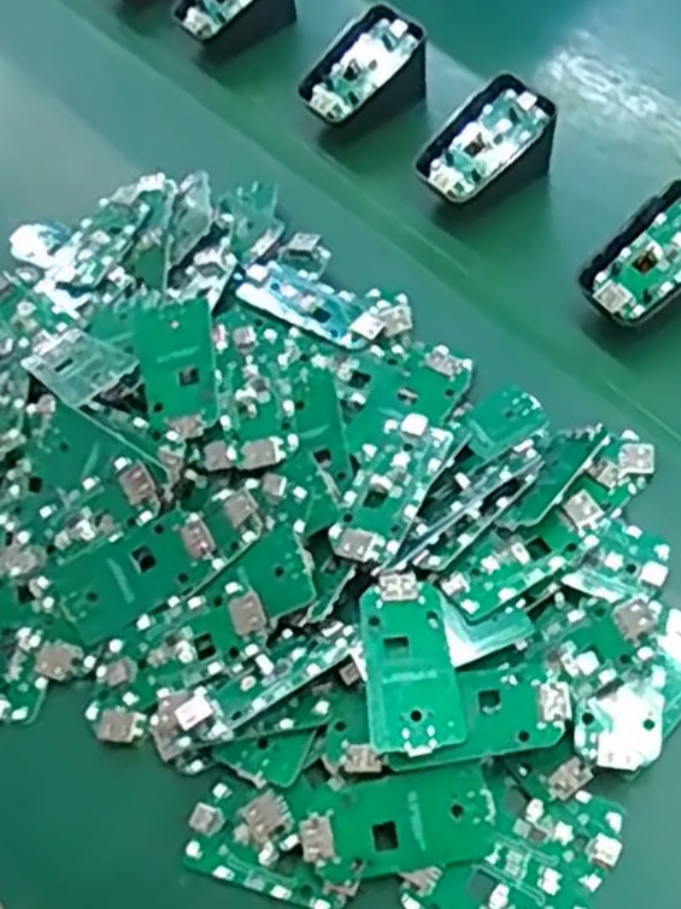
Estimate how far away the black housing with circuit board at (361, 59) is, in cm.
52.5
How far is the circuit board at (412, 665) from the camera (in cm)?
34.1
